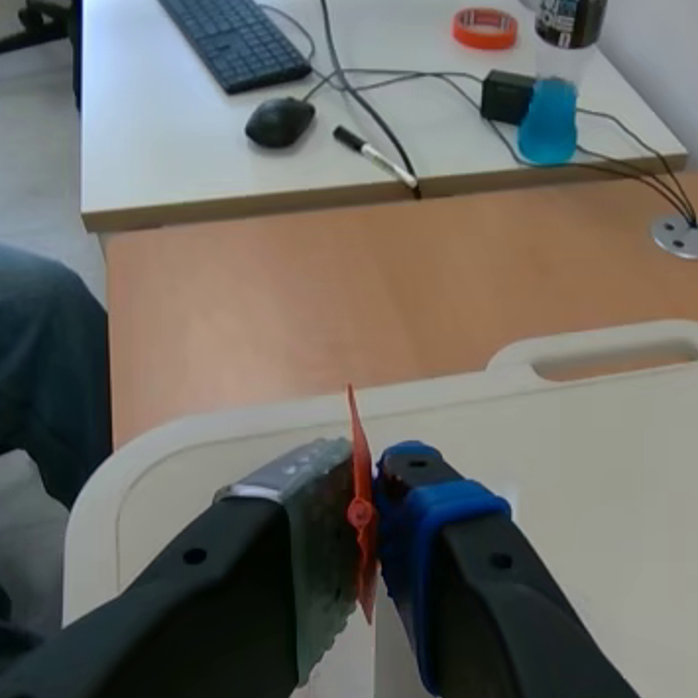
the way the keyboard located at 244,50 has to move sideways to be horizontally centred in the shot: right.
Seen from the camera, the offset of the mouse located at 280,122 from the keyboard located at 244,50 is 7 cm right, 15 cm down and 12 cm back.
